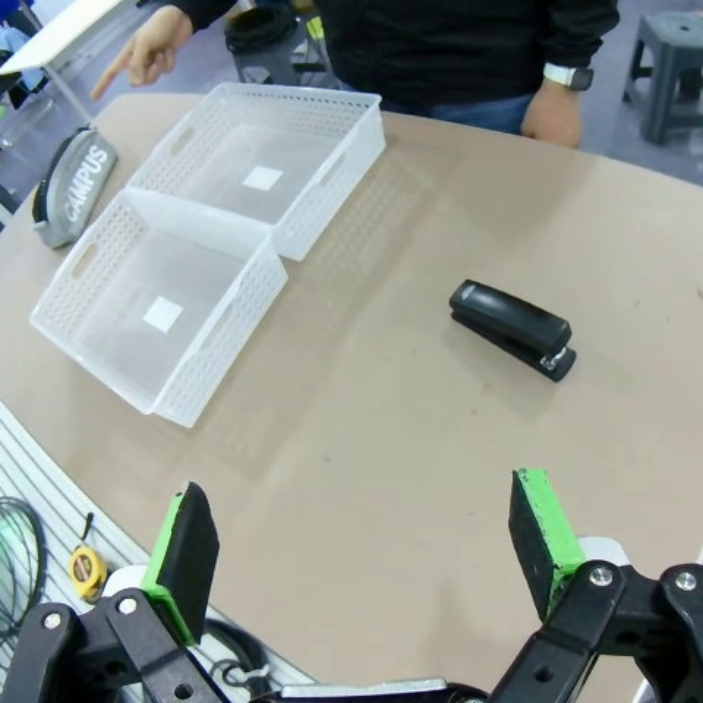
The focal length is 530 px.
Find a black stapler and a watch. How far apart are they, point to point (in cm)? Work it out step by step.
Black stapler: at (525, 330), depth ≈ 42.0 cm
Watch: at (577, 79), depth ≈ 56.0 cm
Difference across the image ≈ 33.5 cm
Depth difference = 56.0 − 42.0 = 14.0 cm
Straight-line distance = √(difference across the image² + depth difference²) = √(33.5² + 14.0²) = 36.3 cm
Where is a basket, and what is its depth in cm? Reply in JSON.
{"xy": [274, 154], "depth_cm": 65.6}
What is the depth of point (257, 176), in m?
0.64
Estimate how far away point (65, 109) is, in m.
2.75
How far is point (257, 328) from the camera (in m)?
0.54
